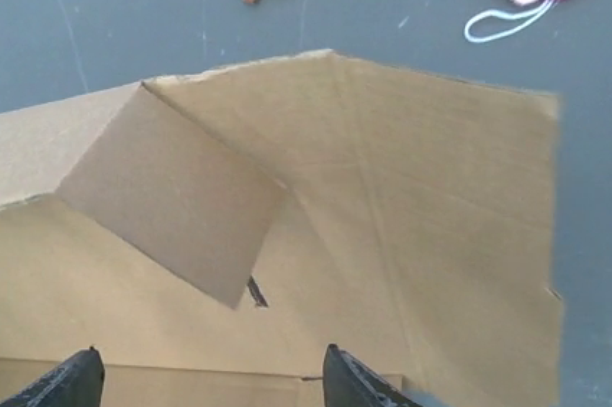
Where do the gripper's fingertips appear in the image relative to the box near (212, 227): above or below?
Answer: Below.
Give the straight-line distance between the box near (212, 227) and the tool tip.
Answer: 4.3 centimetres.
